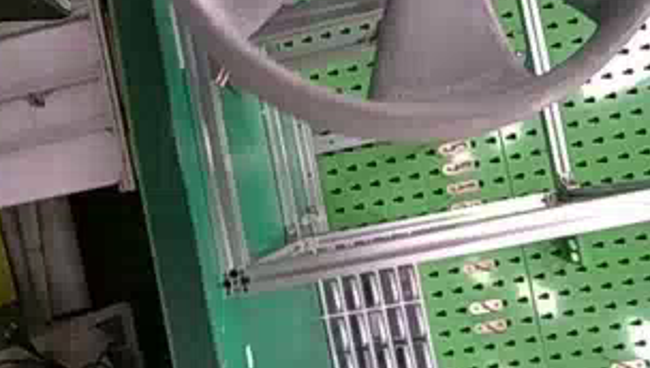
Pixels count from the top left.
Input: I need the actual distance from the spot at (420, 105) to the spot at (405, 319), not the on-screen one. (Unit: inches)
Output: 33.0 in.
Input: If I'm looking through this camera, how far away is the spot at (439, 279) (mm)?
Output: 1141 mm.
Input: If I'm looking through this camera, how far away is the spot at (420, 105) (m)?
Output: 0.233 m.
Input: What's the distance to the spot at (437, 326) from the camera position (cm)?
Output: 113.5 cm.
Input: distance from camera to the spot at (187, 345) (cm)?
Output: 30.6 cm.
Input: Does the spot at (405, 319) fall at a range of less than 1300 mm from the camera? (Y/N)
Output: Y.
